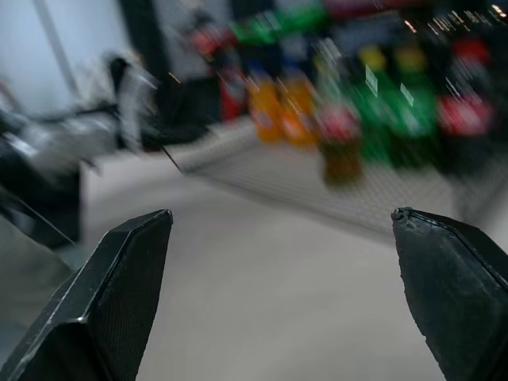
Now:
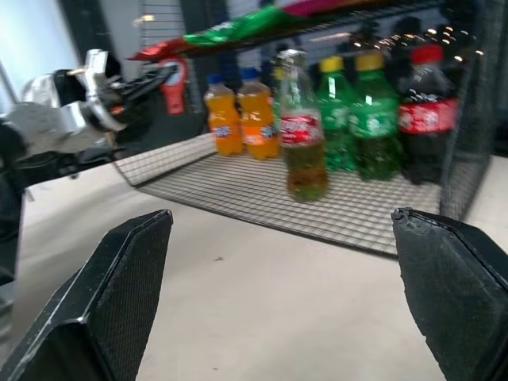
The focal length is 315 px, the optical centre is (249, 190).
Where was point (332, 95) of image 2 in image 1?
[370, 88]
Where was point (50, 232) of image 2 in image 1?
[112, 208]
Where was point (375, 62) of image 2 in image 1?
[413, 58]
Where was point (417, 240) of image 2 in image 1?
on the gripper
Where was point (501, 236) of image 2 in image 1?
out of view
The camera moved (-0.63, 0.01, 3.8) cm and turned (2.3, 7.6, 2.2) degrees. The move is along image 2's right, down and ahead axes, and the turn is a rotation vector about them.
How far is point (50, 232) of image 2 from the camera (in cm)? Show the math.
Same point in image 1: (112, 208)
Lens distortion: small
Without the rotation = (112, 208) rotated by (-2.3, -7.6, -2.2) degrees = (59, 229)
Disparity in x = 59 - 50 = 9 px, too small to triangulate
Depth by eye ~ 44.7 cm
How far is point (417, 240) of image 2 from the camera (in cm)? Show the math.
Same point in image 1: it moves with the camera, so can't triangulate
Depth by eye ~ 8.4 cm
